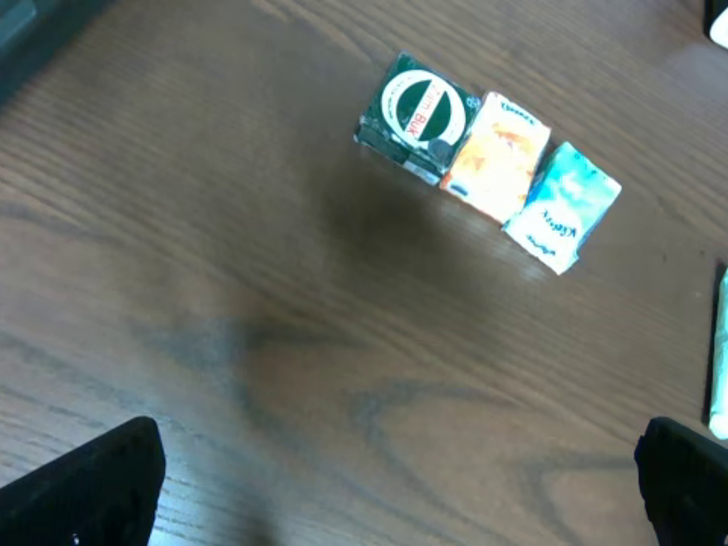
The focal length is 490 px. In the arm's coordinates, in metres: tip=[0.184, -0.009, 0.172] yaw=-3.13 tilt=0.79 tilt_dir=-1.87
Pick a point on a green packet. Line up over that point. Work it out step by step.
Green packet: at (417, 116)
Going straight down, the gripper lands at: (292, 427)
Error right in the image: about 0.062 m
Error up in the image: about 0.186 m
Image right, in the arm's axes = (cos(yaw), sin(yaw)) = (cos(-3.13), sin(-3.13)) = (-1.000, -0.012)
Image up, in the arm's axes = (-sin(yaw), cos(yaw)) = (0.012, -1.000)
Move = error right * image right + error up * image up = 0.062 * (-1.000, -0.012) + 0.186 * (0.012, -1.000) = (-0.060, -0.187) m
Goal = tip + move = (0.184, -0.009) + (-0.060, -0.187) = (0.124, -0.196) m
Length of the move = sqrt((-0.060)^2 + (-0.187)^2) = 0.196 m
Lined up before the move (within 0.02 m)? 0.196 >= 0.02, so no
